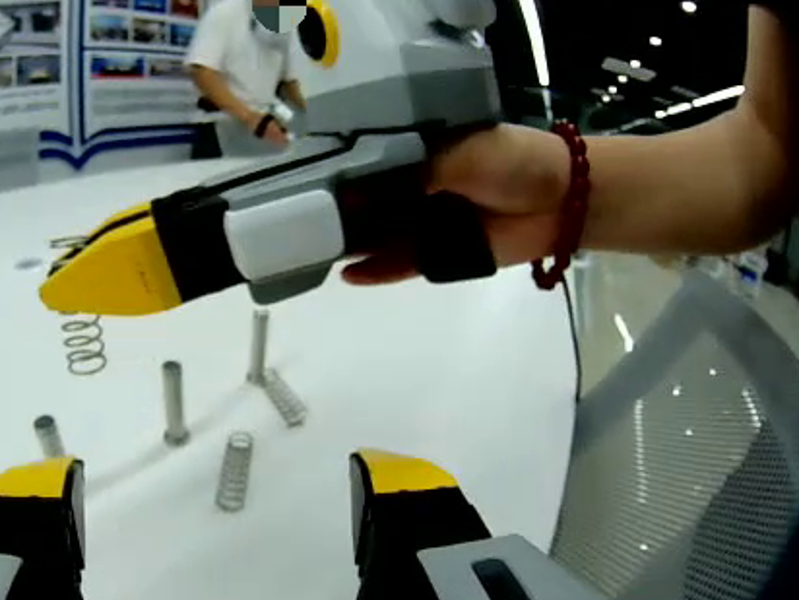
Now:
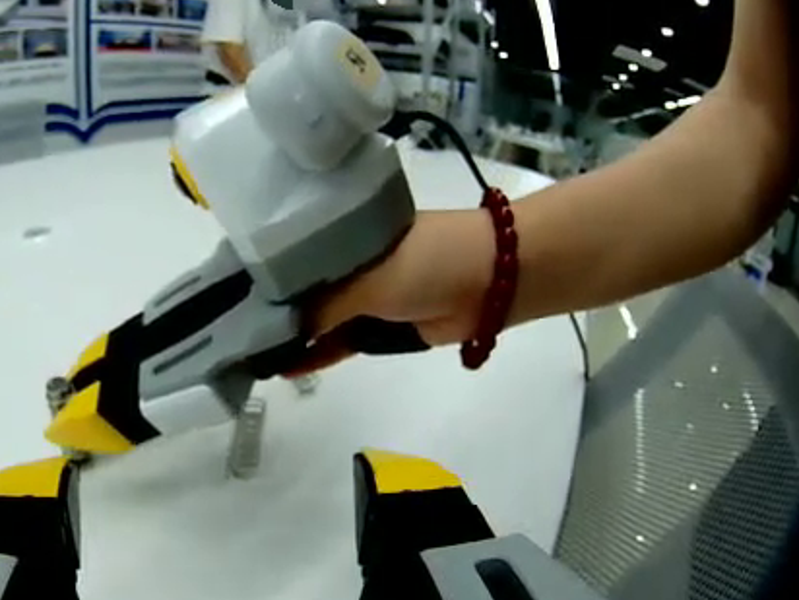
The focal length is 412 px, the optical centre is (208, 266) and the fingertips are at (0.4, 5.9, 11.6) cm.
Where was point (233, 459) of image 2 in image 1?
[222, 494]
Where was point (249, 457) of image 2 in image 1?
[237, 492]
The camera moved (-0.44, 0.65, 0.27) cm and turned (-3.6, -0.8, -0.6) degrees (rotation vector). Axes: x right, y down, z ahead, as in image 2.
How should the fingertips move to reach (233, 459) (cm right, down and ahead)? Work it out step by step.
In image 1: (222, 494)
Lens distortion: too large to triangulate
Depth ≈ 19.9 cm
Right of the camera ≈ 1.3 cm
Down from the camera ≈ 10.1 cm
Offset = (right, down, depth) - fingertips = (1.3, 10.1, 19.9) - (0.4, 5.9, 11.6) = (0.9, 4.2, 8.3) cm
Between the fingers? no
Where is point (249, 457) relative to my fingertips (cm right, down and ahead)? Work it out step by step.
In image 1: (237, 492)
Lens distortion: too large to triangulate
Depth ≈ 20.1 cm
Right of the camera ≈ 2.1 cm
Down from the camera ≈ 10.1 cm
Offset = (right, down, depth) - fingertips = (2.1, 10.1, 20.1) - (0.4, 5.9, 11.6) = (1.7, 4.2, 8.5) cm
Between the fingers? no
